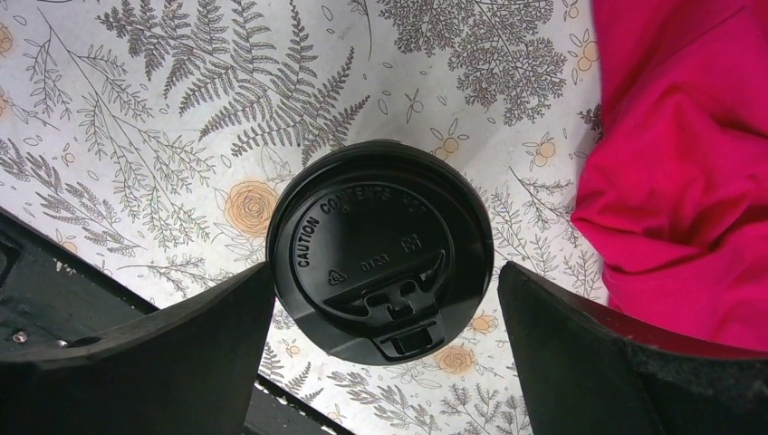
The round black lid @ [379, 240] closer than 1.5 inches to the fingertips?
Yes.
